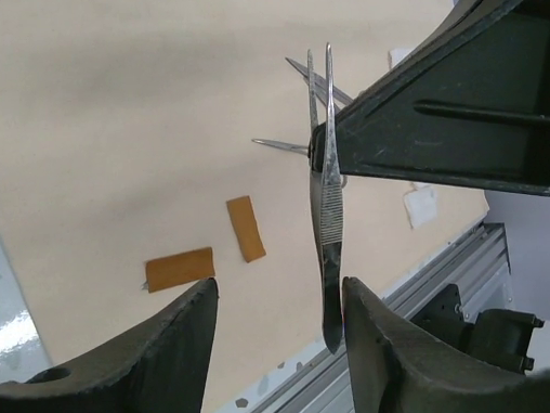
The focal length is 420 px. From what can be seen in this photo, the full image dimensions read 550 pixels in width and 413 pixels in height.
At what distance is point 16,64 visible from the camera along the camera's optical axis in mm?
268

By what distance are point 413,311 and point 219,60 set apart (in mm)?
388

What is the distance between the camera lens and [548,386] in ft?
0.108

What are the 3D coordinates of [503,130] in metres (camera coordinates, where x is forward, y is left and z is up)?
(0.132, -0.075, 0.025)

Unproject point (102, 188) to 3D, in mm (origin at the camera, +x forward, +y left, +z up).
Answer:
(298, 118, 13)

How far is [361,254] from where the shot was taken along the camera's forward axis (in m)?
0.471

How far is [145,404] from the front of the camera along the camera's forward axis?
76mm

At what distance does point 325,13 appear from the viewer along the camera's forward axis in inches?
17.25

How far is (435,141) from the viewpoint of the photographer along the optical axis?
0.132 m

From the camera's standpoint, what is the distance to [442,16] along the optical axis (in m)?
0.589

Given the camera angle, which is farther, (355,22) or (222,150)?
(355,22)

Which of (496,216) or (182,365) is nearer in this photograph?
(182,365)

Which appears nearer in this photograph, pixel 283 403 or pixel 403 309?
pixel 283 403

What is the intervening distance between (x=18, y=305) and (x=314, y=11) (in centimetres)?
36.3

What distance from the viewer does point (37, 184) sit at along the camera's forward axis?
0.274m

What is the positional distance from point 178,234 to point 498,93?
0.256 metres

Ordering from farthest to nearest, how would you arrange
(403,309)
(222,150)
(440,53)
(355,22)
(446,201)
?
(446,201) → (403,309) → (355,22) → (222,150) → (440,53)

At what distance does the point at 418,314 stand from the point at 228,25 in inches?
16.34

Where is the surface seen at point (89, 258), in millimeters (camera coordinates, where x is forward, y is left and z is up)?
(292, 125, -35)

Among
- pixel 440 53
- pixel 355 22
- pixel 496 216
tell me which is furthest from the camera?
pixel 496 216

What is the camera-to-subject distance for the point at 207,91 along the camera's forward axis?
0.350m

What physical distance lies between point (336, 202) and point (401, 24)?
0.478 metres

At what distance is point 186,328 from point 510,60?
125mm
